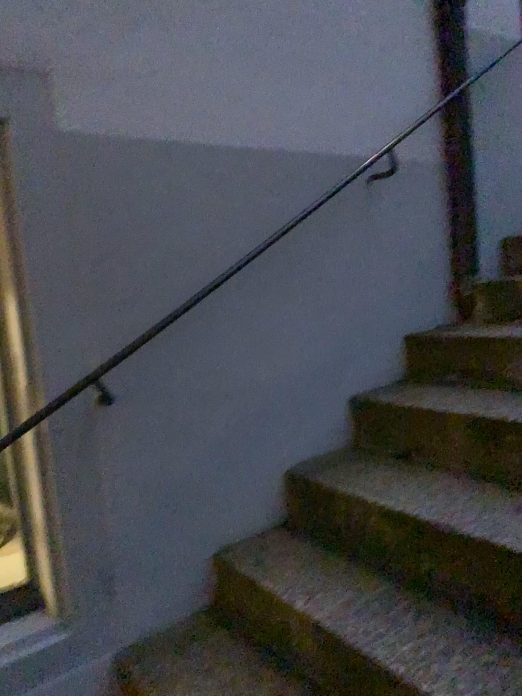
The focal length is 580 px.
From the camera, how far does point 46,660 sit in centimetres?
148

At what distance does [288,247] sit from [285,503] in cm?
84

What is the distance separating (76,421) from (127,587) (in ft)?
1.62

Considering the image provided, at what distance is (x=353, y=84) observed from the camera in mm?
2133

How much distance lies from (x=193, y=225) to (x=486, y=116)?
1.55 m

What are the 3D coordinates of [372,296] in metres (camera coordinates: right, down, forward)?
(0.43, -0.17, 2.21)

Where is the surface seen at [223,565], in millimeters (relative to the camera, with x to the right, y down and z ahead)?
(-106, 648, 1668)

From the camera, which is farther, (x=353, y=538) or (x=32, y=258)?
(x=353, y=538)

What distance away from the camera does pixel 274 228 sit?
74.7 inches

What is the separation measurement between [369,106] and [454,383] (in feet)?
3.56

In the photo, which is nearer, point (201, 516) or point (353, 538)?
point (353, 538)

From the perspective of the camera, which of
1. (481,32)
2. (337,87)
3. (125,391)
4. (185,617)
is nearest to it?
(125,391)

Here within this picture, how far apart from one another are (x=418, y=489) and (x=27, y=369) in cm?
111

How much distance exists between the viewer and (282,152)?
76.4 inches

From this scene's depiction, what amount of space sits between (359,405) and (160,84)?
1.22 metres

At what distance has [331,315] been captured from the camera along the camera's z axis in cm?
208

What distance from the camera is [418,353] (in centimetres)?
217

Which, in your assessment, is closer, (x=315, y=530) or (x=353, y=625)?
(x=353, y=625)

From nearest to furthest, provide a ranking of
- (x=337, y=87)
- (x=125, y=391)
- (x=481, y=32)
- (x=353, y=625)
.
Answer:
(x=353, y=625)
(x=125, y=391)
(x=337, y=87)
(x=481, y=32)

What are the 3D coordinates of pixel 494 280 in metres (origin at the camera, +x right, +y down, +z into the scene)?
(0.96, -0.25, 2.36)

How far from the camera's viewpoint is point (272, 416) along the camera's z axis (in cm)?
191

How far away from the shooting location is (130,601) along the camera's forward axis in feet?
5.28

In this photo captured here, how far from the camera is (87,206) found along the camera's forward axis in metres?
1.52
